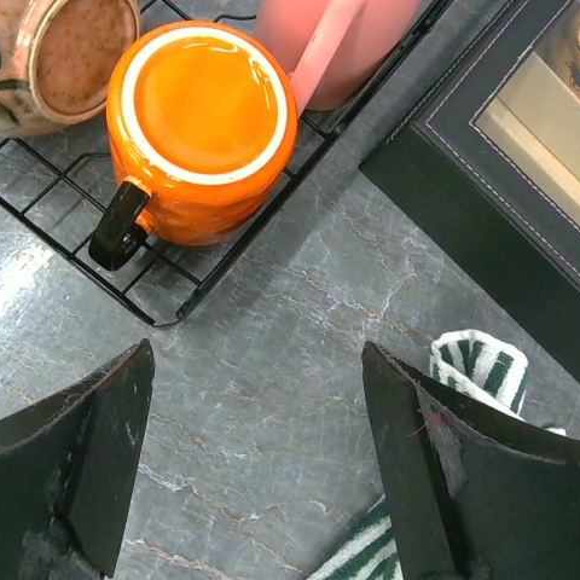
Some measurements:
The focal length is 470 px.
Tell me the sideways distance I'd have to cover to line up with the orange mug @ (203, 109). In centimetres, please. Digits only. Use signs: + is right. -2.3
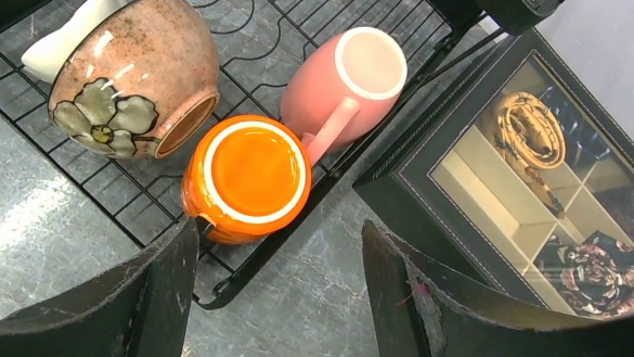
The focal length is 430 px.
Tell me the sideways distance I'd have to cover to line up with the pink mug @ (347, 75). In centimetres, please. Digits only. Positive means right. 4.7
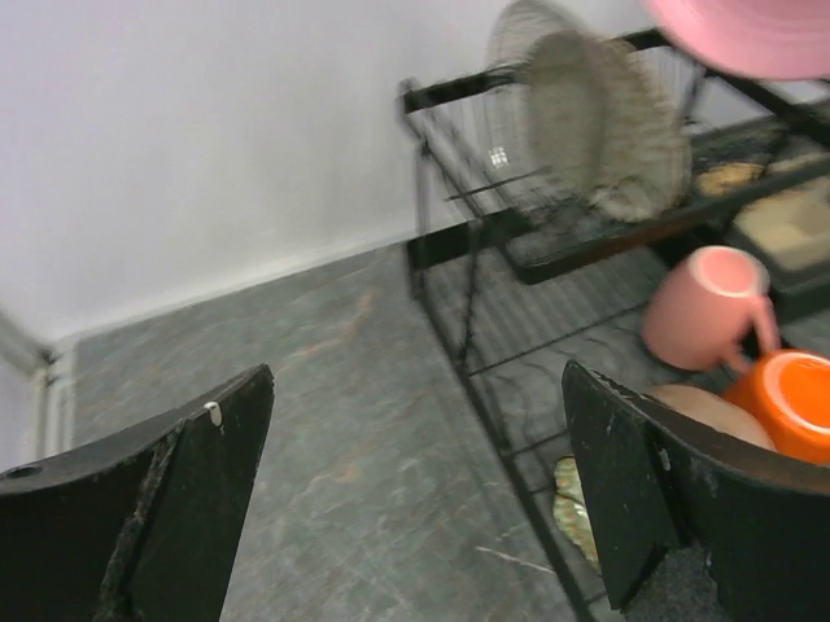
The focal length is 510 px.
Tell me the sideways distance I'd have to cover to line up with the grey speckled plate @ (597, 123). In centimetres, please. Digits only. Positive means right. 10.5
